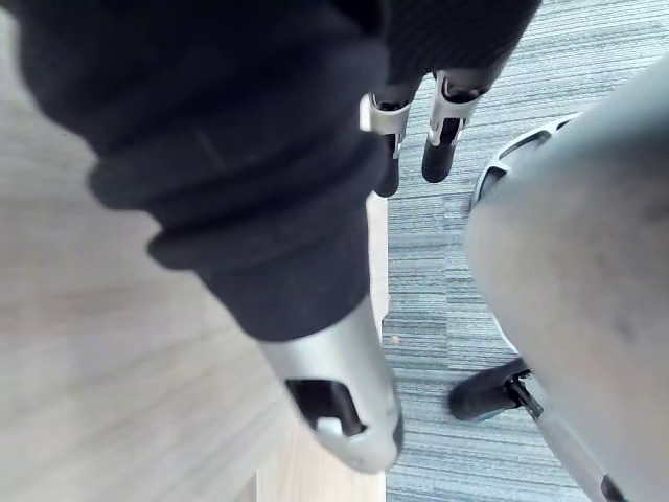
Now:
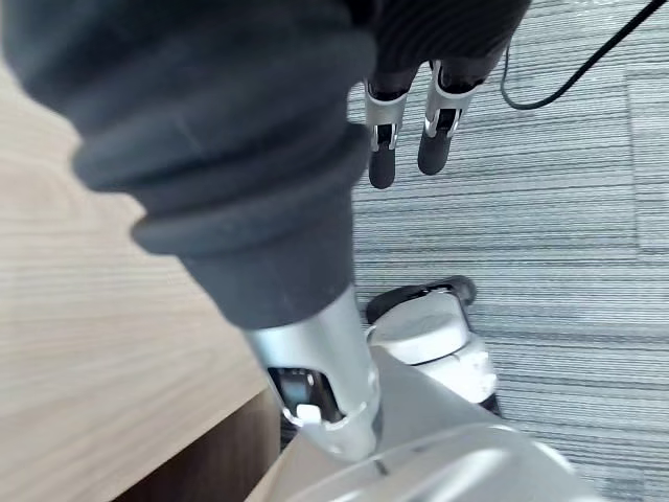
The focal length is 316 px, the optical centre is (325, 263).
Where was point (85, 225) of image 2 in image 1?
hidden
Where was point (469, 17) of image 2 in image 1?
on the gripper
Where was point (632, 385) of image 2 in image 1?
out of view
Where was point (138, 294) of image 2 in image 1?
hidden
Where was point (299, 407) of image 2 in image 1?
on the gripper
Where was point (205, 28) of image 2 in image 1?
on the gripper
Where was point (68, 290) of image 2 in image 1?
hidden
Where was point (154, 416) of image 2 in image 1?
hidden
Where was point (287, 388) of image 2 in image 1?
on the gripper
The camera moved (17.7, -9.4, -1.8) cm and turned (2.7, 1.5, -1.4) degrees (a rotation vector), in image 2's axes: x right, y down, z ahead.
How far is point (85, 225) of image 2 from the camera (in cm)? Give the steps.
In image 1: hidden, so can't triangulate
Estimated depth ~ 23.9 cm
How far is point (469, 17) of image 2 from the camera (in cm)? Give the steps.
In image 1: it moves with the camera, so can't triangulate
Estimated depth ~ 7.0 cm
